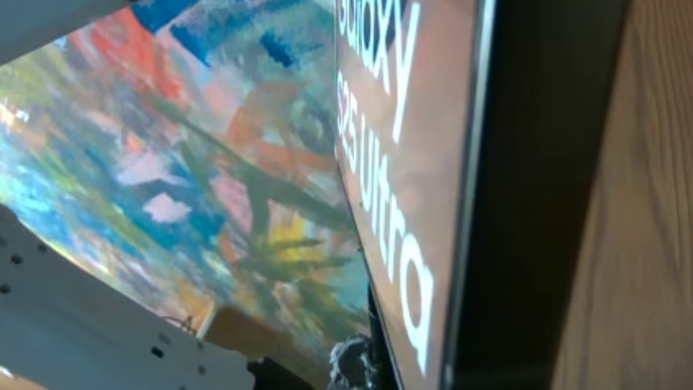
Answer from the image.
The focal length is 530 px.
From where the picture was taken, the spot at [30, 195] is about 1.48 m away.
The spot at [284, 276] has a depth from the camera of 1.37 m.
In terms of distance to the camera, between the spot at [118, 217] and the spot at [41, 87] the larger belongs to the spot at [118, 217].
